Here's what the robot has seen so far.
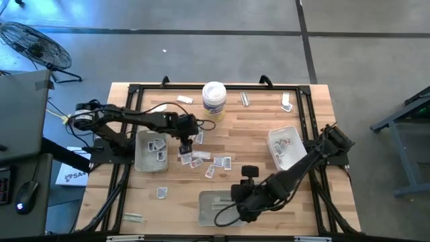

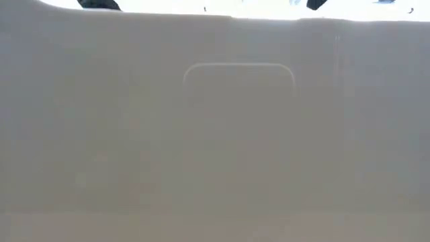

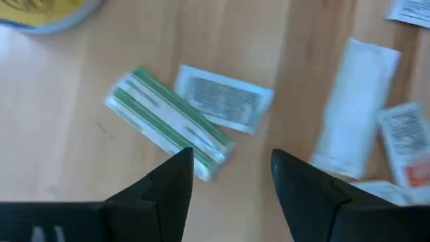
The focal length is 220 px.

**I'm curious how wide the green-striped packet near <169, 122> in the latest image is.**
3.4 centimetres.

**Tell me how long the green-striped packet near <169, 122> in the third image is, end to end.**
9.2 centimetres.

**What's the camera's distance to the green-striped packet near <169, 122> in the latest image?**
14.7 centimetres.

